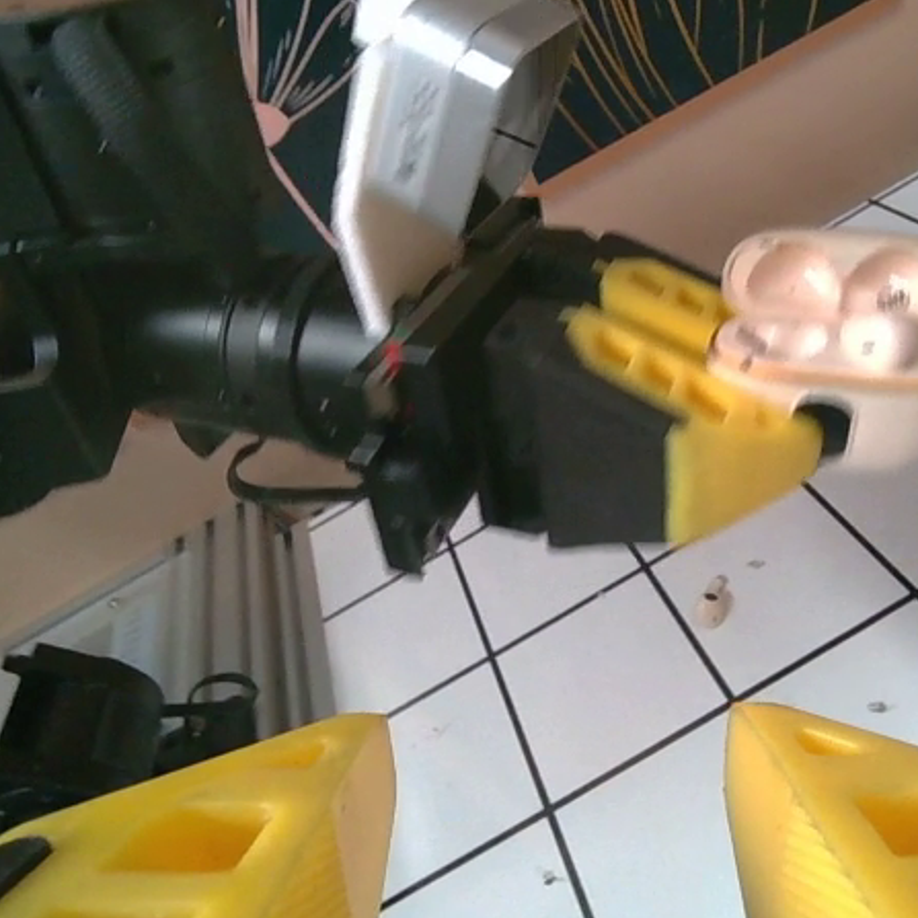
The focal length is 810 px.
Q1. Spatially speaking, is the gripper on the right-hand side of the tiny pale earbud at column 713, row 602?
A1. no

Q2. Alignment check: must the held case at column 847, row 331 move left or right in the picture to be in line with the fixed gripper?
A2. left

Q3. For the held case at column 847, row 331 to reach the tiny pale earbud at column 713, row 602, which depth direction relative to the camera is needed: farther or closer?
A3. farther

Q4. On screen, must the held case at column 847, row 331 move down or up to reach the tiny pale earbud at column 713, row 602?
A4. down

